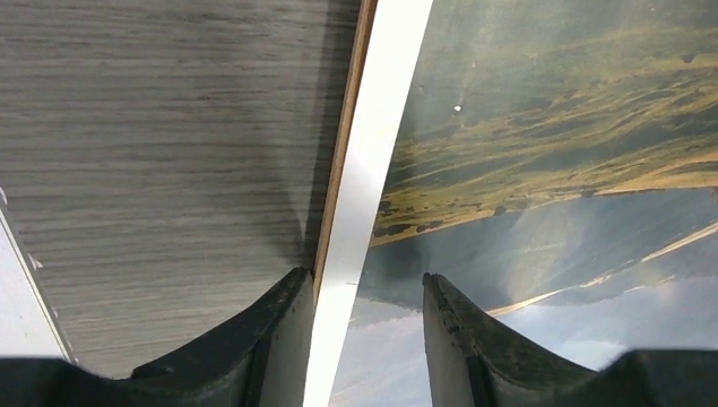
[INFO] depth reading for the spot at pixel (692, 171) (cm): 16
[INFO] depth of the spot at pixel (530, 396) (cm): 5
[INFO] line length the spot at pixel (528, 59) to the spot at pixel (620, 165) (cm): 6
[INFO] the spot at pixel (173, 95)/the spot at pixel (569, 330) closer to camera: spot at pixel (173, 95)
